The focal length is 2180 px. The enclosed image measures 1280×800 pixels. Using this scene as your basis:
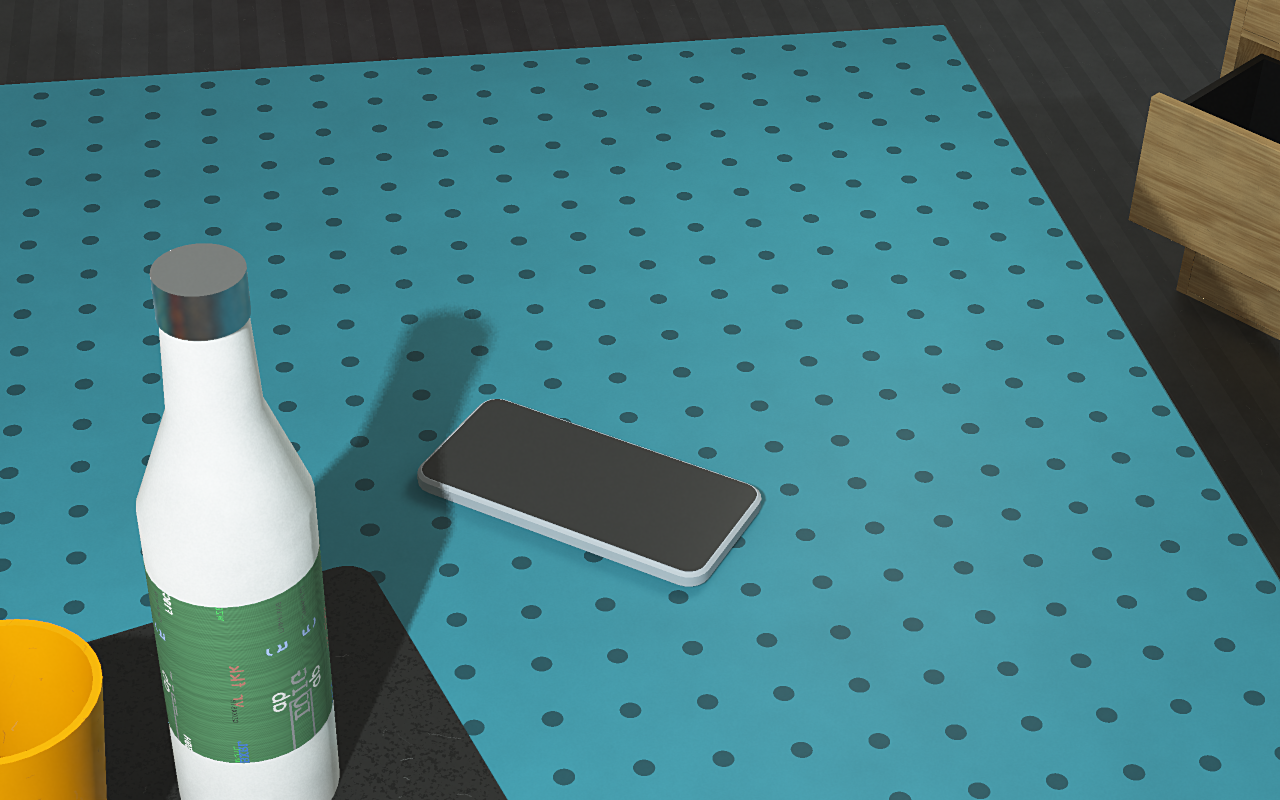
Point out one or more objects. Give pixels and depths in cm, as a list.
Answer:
- bottle (232, 554): 71.8 cm

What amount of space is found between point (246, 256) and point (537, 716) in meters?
0.36

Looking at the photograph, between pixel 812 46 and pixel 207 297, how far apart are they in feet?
2.27

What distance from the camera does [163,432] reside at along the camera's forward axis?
715mm

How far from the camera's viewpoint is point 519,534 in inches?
37.04

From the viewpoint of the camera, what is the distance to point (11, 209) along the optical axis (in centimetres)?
113.8

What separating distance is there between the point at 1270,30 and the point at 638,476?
4.399 feet

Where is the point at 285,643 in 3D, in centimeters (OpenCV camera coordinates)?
(-12.2, 8.4, 75.2)

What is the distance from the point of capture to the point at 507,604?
90.6 cm

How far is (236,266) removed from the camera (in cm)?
68.7

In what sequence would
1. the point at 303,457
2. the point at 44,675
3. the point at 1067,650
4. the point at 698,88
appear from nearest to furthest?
the point at 44,675 < the point at 1067,650 < the point at 303,457 < the point at 698,88

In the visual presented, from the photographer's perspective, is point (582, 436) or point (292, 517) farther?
point (582, 436)

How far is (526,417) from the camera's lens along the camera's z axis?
0.99 meters

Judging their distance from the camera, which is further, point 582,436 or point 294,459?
point 582,436

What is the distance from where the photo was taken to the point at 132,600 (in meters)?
0.90

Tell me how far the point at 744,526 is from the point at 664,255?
0.720 feet

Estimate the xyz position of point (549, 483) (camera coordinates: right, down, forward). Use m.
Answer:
(-0.040, 0.037, 0.956)

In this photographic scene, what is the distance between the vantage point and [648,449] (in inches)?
38.45
